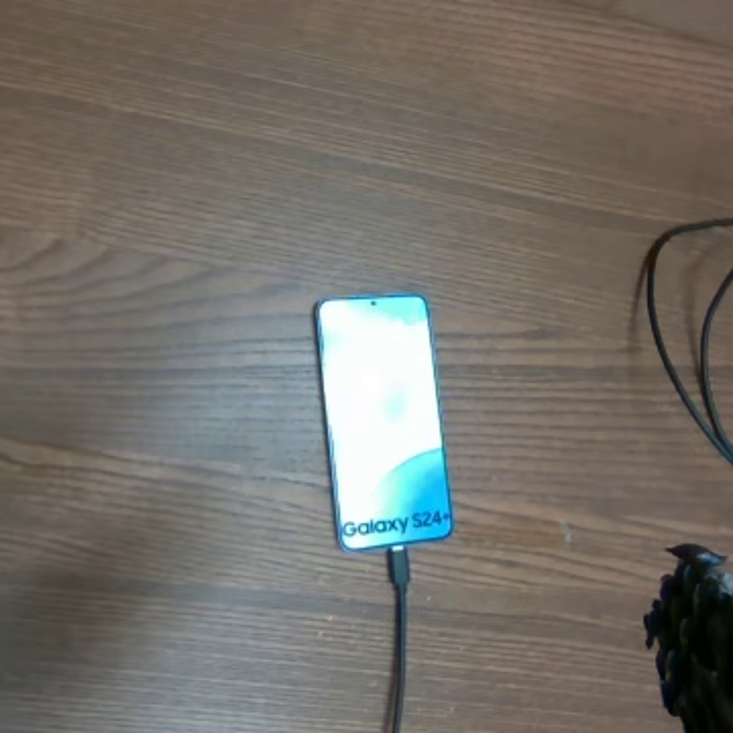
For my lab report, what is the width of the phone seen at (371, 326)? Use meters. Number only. 0.076
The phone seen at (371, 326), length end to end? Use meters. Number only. 0.157
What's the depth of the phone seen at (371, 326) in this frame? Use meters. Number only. 0.421
